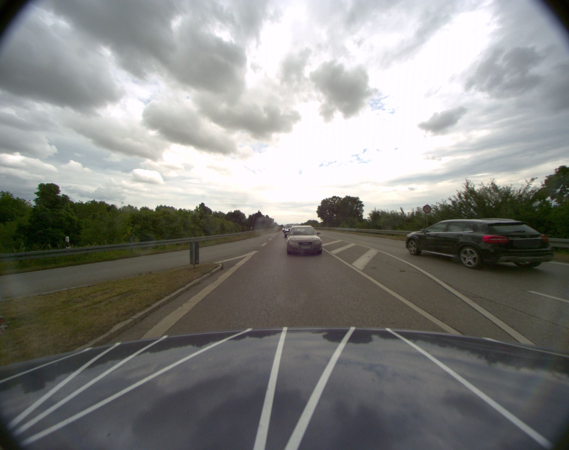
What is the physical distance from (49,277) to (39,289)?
2394 mm

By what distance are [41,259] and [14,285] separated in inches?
113

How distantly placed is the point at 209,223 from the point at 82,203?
138 ft

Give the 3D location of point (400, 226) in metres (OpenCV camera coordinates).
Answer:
(11.34, -0.11, 19.75)

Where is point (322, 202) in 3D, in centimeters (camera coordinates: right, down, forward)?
(1088, -736, 5956)

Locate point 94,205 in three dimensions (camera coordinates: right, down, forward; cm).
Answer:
(-5121, -585, 5356)

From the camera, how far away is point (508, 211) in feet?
32.4

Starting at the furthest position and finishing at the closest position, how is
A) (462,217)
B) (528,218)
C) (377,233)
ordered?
(377,233) > (462,217) > (528,218)

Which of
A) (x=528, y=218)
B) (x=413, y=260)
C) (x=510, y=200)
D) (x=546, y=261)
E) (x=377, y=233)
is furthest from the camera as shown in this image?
(x=377, y=233)

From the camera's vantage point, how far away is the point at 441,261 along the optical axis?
23.2 ft

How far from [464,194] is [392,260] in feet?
28.0

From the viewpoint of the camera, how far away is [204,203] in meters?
46.8

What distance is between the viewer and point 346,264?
304 inches

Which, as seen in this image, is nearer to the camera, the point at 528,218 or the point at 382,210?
the point at 528,218

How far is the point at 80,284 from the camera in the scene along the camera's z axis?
6.19m

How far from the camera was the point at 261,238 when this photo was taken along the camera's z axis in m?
24.2

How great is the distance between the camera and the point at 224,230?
39298 mm

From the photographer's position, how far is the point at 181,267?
821 cm

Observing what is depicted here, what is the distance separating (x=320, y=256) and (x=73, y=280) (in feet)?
30.6

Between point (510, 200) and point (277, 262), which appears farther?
point (510, 200)

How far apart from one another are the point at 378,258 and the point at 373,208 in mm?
19542

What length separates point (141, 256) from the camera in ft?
37.7

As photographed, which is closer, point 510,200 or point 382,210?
point 510,200
